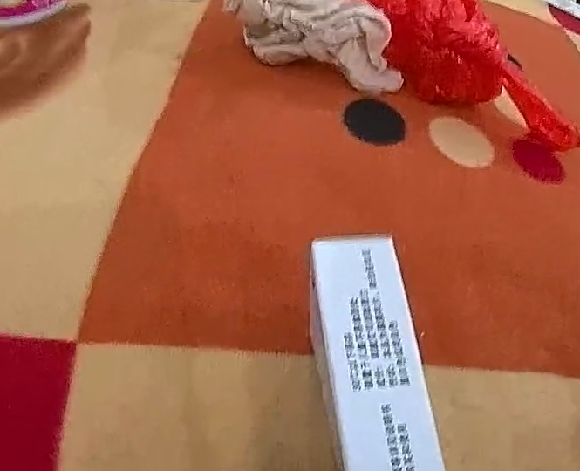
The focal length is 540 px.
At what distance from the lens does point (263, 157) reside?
0.205 meters

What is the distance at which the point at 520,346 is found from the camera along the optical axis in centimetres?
16.5

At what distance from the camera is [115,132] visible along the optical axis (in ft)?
0.678

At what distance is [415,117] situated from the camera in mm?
237

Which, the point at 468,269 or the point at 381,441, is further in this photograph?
the point at 468,269

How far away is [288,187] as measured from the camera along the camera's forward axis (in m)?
0.196

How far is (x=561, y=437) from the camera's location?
144mm

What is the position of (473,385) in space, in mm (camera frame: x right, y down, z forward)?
(56, 45, 152)

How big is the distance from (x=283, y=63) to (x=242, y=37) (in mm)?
34

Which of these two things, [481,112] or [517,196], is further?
[481,112]

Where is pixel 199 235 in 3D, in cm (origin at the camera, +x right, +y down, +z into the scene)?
(-3.0, -0.1, 17.6)

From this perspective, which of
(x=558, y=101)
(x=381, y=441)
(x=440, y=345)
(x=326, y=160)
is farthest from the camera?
(x=558, y=101)

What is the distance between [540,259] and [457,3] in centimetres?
12.2

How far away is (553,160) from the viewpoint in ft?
0.793

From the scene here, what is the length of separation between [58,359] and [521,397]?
14.1cm

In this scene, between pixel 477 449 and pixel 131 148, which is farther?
pixel 131 148

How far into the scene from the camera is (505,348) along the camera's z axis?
0.164 meters

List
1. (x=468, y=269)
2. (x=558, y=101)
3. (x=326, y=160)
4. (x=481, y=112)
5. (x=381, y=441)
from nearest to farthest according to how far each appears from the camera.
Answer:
(x=381, y=441), (x=468, y=269), (x=326, y=160), (x=481, y=112), (x=558, y=101)

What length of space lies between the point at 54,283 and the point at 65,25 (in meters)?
0.178

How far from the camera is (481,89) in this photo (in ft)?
0.765

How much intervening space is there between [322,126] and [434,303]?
9.2 cm

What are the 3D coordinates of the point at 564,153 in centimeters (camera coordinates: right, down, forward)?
(13.7, -4.8, 25.0)

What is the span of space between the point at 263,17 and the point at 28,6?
0.139 m
